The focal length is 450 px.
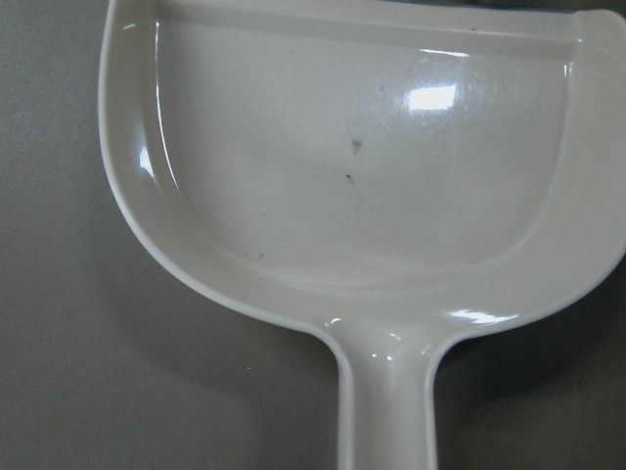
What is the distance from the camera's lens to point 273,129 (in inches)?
8.53

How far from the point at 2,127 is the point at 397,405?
21.0cm

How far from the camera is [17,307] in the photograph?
0.655 ft

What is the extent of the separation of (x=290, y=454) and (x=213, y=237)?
103mm

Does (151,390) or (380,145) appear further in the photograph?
(380,145)

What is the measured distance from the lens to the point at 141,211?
0.202 m

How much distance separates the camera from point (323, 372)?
0.206 m

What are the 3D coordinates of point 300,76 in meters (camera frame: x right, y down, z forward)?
(-0.006, -0.078, 0.221)

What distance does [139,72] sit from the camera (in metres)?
0.214

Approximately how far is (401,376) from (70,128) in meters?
0.182

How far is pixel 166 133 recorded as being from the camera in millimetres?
212

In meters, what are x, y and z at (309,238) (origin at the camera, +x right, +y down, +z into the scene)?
(-0.002, 0.000, 0.211)

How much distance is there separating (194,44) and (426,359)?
0.579 feet

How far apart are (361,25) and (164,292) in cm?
16.0

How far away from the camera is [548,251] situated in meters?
0.215

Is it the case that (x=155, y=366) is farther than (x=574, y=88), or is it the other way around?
(x=574, y=88)

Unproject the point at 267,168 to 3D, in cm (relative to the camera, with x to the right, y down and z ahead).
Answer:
(-2.2, -3.2, 21.4)

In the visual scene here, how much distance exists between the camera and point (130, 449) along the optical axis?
196mm

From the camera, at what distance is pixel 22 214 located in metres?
0.205

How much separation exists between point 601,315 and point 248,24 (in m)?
0.221

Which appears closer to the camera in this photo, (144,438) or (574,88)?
(144,438)
